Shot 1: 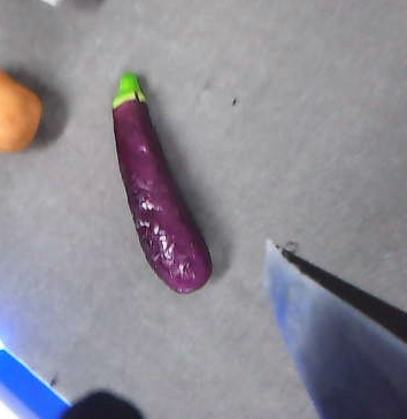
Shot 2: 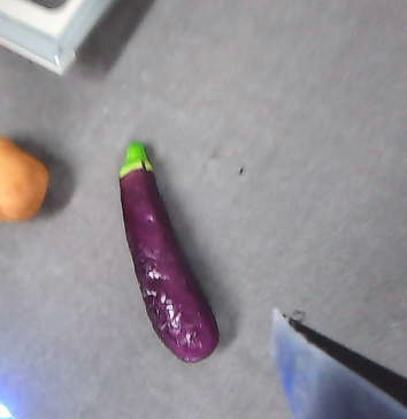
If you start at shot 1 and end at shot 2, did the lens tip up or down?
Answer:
up
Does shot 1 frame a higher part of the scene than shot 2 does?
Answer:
no
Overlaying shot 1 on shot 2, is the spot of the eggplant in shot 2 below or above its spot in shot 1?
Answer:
below
